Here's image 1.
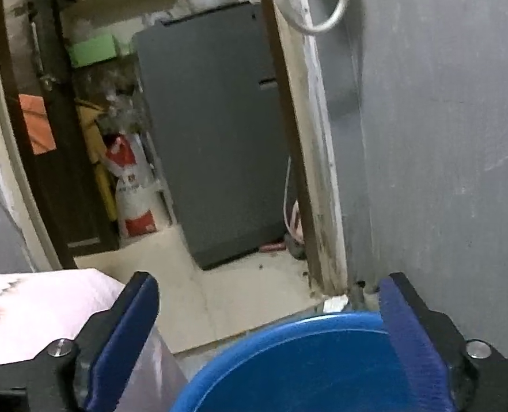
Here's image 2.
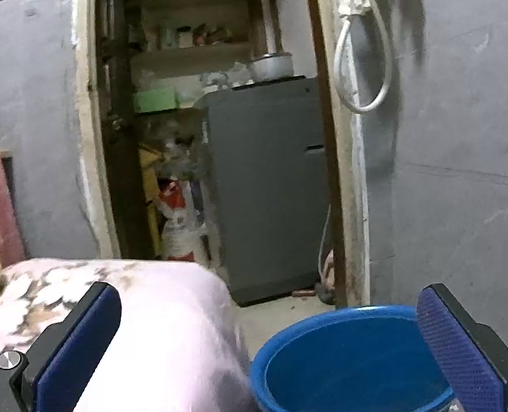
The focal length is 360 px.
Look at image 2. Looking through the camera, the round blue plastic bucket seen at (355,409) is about 51 centimeters away.
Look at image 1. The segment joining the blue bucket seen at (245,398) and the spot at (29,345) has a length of 22 centimeters.
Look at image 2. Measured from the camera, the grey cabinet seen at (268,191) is 131 centimeters away.
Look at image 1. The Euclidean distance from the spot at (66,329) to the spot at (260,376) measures 20 centimeters.
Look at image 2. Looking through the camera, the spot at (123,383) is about 25 centimeters away.
